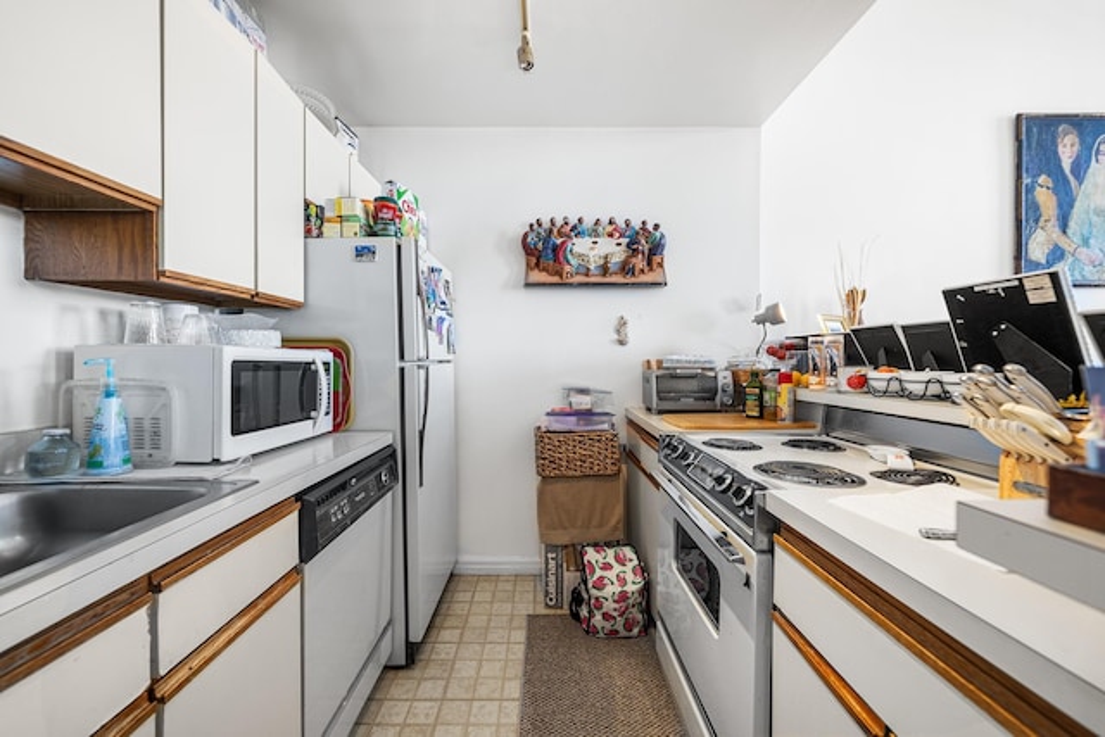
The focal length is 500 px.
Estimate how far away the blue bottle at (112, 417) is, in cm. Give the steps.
Opposite edges: (109, 358), (109, 475)
Real size ≈ 28.0 cm
Apparent size = 475 - 358 = 117 px
Depth = focal length · real size / apparent size = 500 · 28.0 / 117 = 119.7 cm
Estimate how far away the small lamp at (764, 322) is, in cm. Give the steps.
Opposite edges: (785, 314), (754, 352)
Real size ≈ 25.3 cm
Apparent size = √((785 - 754)² + (352 - 314)²) = 49 px
Depth = focal length · real size / apparent size = 500 · 25.3 / 49 = 258.2 cm
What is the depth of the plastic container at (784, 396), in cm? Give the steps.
Opposite edges: (787, 370), (784, 422)
Real size ≈ 22.8 cm
Apparent size = √((787 - 784)² + (422 - 370)²) = 52 px
Depth = focal length · real size / apparent size = 500 · 22.8 / 52 = 219.2 cm
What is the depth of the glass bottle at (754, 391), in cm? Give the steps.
Opposite edges: (754, 370), (753, 418)
Real size ≈ 22.8 cm
Apparent size = √((754 - 753)² + (418 - 370)²) = 48 px
Depth = focal length · real size / apparent size = 500 · 22.8 / 48 = 237.5 cm
